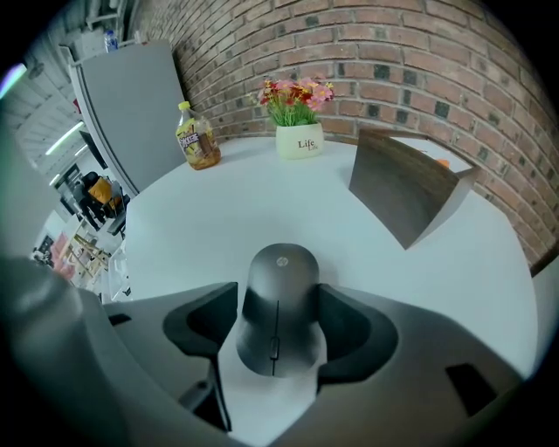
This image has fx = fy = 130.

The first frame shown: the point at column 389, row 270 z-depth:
0.109 metres
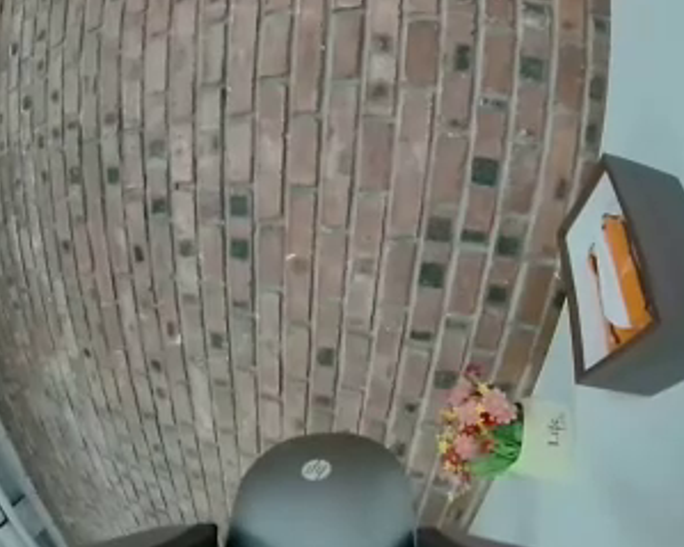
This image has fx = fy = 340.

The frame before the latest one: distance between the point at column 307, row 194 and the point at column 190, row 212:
0.212 metres
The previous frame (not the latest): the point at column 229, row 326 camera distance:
0.074 metres
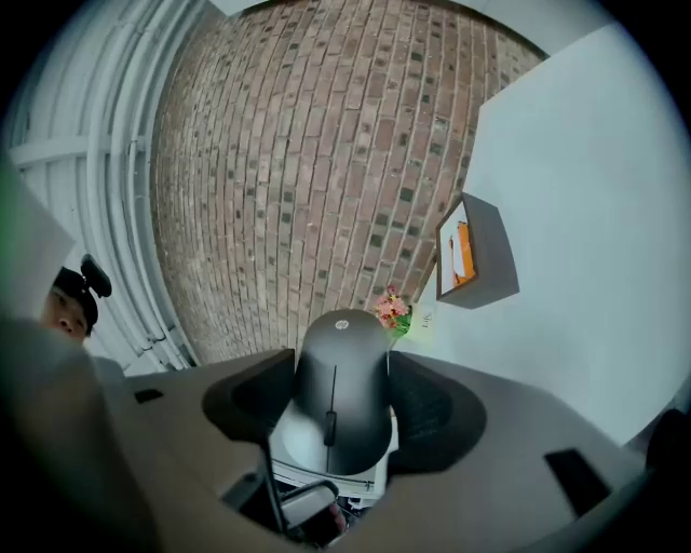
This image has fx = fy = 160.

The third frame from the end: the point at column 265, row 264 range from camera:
0.100 metres
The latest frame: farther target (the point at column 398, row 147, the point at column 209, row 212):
the point at column 209, row 212
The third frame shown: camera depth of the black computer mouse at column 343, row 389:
0.072 metres
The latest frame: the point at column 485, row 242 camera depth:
0.221 metres
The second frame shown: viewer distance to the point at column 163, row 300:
0.710 metres
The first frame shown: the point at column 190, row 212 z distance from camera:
0.220 metres
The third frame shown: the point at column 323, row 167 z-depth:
0.505 metres
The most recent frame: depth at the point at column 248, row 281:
0.764 metres
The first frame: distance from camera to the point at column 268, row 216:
0.184 metres
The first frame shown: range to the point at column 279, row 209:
0.192 metres
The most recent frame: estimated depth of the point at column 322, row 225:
0.588 metres
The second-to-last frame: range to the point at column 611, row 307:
0.297 metres
